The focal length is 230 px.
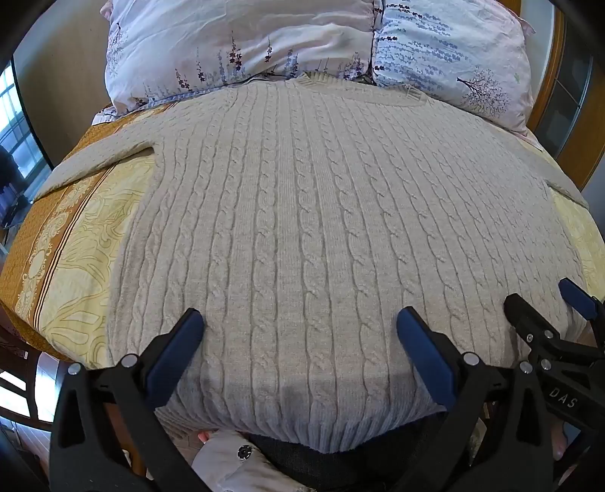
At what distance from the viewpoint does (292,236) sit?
0.449ft

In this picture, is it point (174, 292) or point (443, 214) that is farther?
point (443, 214)

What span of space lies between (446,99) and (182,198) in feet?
1.479

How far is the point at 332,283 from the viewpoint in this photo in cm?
12.1

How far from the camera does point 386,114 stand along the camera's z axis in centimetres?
24.6

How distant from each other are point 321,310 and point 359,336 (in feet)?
0.075

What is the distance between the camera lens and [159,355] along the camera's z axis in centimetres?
6.8

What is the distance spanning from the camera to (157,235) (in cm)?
13.6

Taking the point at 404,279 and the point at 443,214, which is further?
the point at 443,214

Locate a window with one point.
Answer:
(15, 125)

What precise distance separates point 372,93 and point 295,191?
0.884 ft

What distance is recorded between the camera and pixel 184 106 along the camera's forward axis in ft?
0.865

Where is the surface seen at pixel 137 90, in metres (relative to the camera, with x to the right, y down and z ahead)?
(-0.302, -0.288, 0.273)

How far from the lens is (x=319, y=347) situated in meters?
0.103

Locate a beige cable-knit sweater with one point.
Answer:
(310,212)

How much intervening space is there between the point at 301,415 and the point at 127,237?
156 mm

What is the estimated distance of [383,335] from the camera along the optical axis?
105 millimetres

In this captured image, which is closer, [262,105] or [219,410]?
[219,410]

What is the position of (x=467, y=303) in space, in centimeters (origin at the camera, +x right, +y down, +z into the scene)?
(9.8, 3.3, 10.9)
